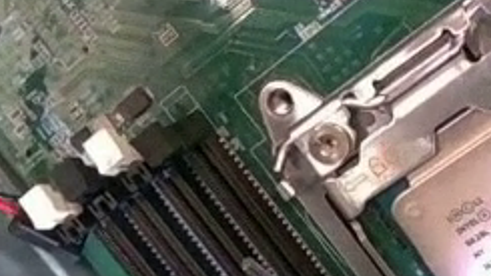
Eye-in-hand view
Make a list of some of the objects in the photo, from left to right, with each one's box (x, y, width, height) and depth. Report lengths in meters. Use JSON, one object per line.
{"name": "metal screw", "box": [267, 88, 28, 28], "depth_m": 0.164}
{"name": "metal screw", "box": [309, 124, 44, 40], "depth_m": 0.158}

